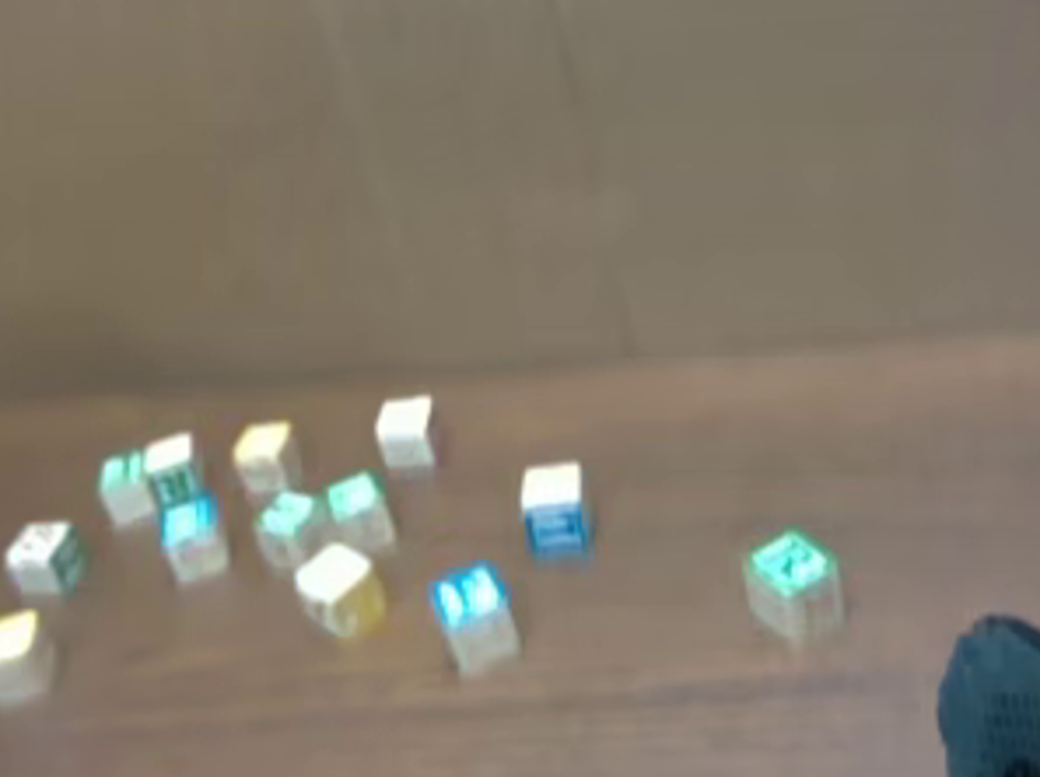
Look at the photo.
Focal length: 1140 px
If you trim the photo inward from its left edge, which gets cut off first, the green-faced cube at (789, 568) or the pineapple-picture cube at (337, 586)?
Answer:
the pineapple-picture cube
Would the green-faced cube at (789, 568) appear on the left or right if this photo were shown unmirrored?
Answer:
right
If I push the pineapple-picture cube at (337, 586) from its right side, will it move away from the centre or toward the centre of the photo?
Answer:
away from the centre
